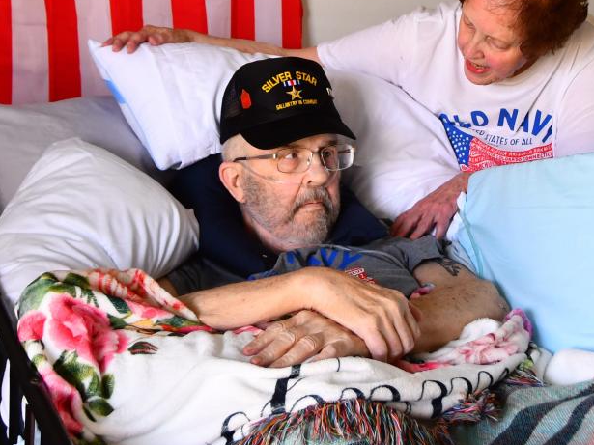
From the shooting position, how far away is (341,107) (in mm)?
1972

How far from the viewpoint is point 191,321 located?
1.29m

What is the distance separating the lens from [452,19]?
1992mm

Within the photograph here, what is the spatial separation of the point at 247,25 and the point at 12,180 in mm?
828

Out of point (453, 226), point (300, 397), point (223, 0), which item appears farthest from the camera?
point (223, 0)

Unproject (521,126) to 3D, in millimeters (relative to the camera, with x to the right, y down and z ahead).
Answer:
(512, -218, 1975)

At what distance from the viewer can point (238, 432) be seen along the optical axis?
1.08 meters

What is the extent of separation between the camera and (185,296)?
1.41 m

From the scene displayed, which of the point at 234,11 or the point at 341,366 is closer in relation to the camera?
the point at 341,366

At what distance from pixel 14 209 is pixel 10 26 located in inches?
26.5

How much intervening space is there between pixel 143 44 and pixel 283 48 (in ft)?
1.44

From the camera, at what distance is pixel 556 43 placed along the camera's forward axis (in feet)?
6.11

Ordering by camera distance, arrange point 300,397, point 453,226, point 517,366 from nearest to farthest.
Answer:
point 300,397
point 517,366
point 453,226

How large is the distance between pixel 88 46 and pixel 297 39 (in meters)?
0.57

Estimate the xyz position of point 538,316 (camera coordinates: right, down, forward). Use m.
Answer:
(0.40, 0.16, 1.45)

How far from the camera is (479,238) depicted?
1611mm

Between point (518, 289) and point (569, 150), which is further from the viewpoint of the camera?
point (569, 150)

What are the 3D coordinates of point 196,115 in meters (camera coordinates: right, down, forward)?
(-0.20, -0.22, 1.78)

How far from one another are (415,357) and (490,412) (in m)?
0.19

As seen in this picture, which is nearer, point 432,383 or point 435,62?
point 432,383

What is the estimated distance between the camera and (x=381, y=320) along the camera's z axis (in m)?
1.28

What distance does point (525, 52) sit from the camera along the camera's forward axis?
1.83 meters

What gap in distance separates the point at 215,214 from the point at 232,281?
141mm
